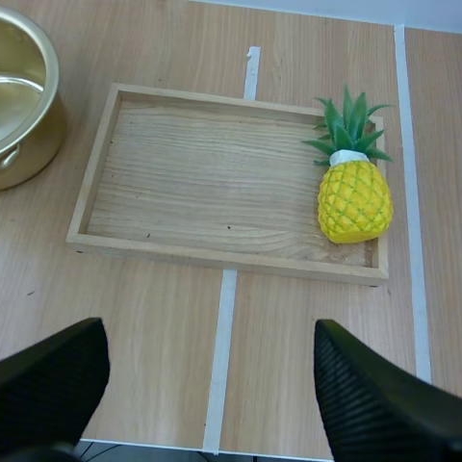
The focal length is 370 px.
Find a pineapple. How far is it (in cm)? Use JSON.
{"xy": [356, 207], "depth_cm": 27.6}
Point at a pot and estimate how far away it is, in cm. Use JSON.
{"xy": [3, 111], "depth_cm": 34.7}
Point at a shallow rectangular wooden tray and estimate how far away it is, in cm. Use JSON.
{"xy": [206, 180], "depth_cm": 33.8}
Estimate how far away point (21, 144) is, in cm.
28.4
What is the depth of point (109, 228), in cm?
31.7
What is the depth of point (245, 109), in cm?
35.3
